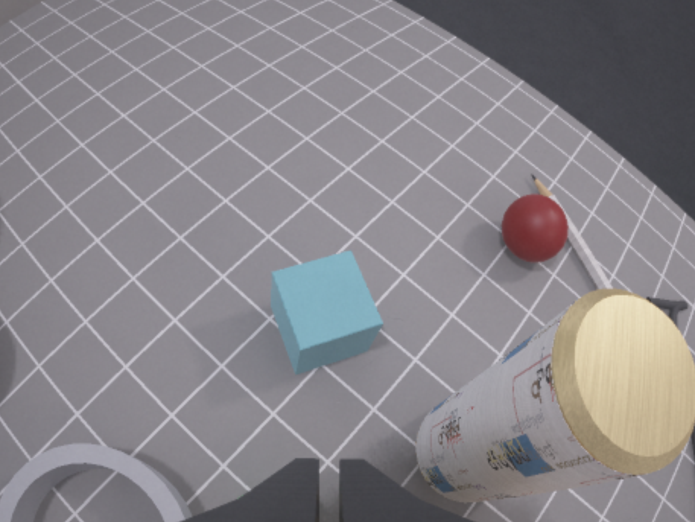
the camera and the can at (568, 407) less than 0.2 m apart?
Yes.
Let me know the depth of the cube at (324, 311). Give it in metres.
0.214
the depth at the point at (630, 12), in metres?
2.190
